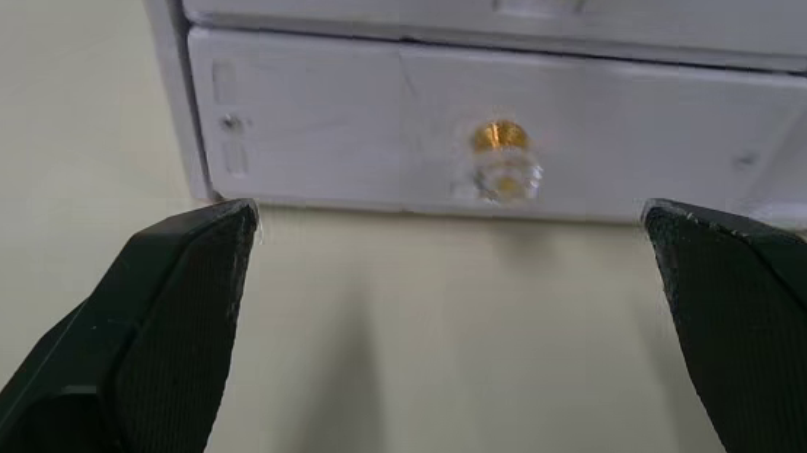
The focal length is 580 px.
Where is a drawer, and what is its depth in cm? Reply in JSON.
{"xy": [338, 123], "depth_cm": 14.6}
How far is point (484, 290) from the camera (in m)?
0.158
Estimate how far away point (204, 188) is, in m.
0.166
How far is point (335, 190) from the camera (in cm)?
16.1
